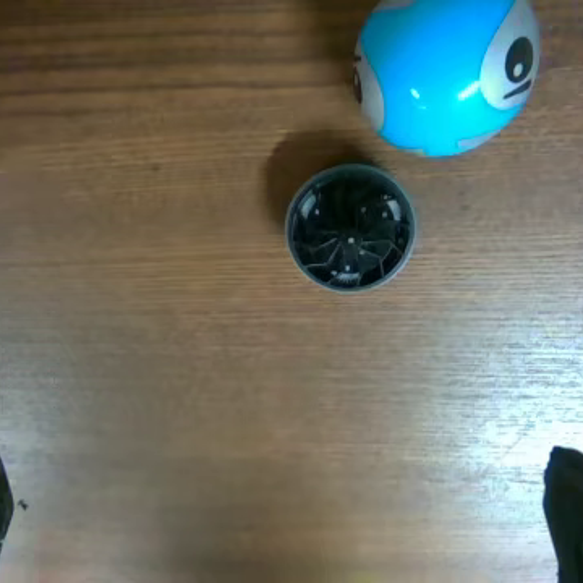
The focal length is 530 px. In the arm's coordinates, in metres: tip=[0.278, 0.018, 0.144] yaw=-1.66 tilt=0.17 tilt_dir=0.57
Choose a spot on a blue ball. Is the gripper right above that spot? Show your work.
Blue ball: pixel (449, 51)
Where the gripper would land: (299, 266)
Gap right in the picture ≈ 0.046 m
Gap up in the picture ≈ 0.084 m
Picture right, in the arm's axes = (cos(yaw), sin(yaw)) = (cos(-1.66), sin(-1.66)) = (-0.089, -0.996)
Picture up, in the arm's axes = (-sin(yaw), cos(yaw)) = (0.996, -0.089)
Move = gap right × picture right + gap up × picture up = 0.046 × (-0.089, -0.996) + 0.084 × (0.996, -0.089) = (0.080, -0.053) m
Target = tip + move = (0.278, 0.018) + (0.080, -0.053) = (0.358, -0.035) m
Length of the move = √(0.080² + (-0.053)²) = 0.096 m
Lined up (within 0.02 m)? 0.096 ≥ 0.02, so no
